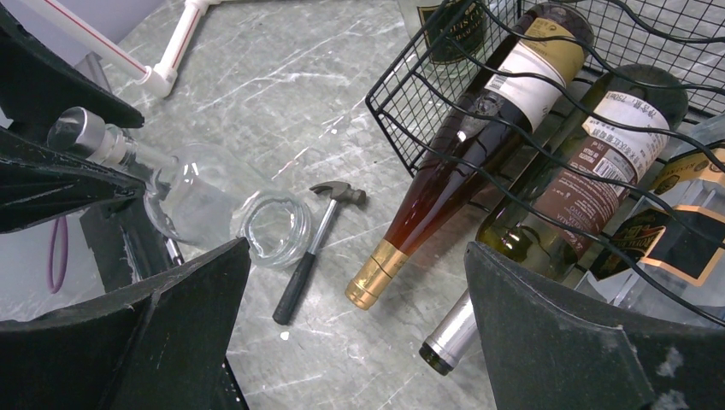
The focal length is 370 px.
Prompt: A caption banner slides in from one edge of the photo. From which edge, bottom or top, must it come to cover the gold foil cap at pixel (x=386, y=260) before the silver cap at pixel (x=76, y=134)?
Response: bottom

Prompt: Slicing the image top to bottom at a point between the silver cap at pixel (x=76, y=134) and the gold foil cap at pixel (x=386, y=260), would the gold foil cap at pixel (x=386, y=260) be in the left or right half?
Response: right

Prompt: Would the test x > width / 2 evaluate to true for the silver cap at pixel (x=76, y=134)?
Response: no

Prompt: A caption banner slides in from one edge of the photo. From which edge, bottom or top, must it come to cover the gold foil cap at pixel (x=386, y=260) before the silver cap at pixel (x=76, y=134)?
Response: bottom

